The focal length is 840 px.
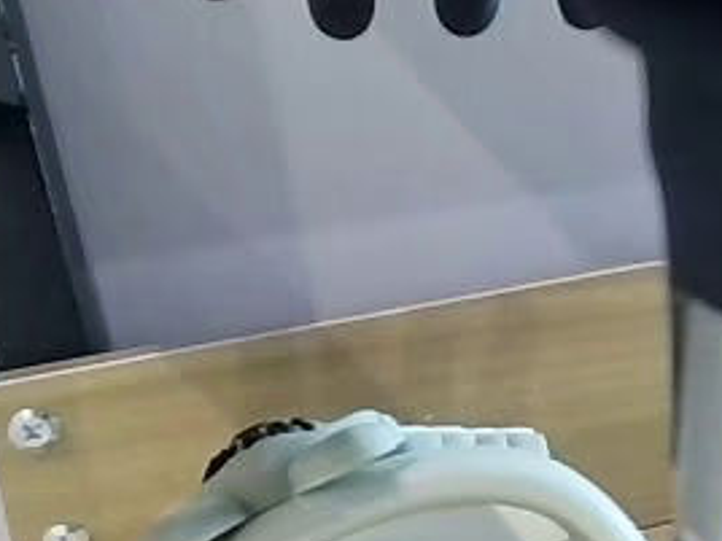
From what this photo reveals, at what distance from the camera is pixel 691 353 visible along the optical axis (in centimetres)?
6.7

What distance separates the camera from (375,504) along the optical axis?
0.114 metres

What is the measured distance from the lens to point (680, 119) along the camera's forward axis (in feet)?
0.186

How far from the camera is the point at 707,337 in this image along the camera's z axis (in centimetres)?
6.4

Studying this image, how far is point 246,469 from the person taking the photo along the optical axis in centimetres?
11.7
